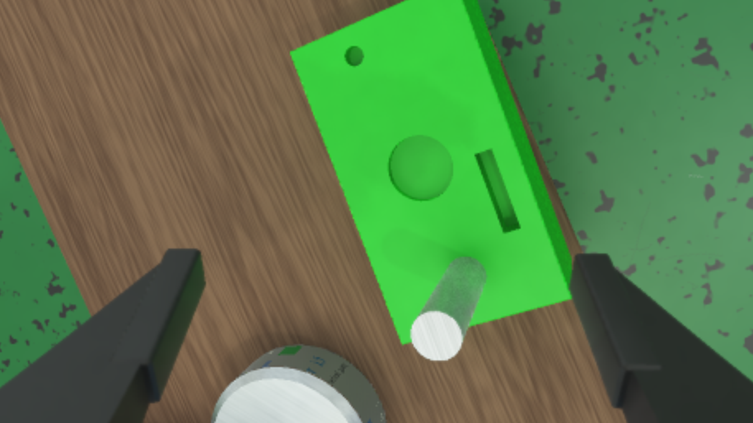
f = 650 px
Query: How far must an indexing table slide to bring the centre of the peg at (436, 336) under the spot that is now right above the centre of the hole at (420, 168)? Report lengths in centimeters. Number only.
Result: 5
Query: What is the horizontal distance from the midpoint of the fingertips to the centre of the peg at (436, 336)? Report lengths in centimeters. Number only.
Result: 5
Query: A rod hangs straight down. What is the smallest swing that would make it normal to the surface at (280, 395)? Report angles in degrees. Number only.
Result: 0
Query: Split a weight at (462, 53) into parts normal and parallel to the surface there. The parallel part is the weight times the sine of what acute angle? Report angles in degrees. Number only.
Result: 0
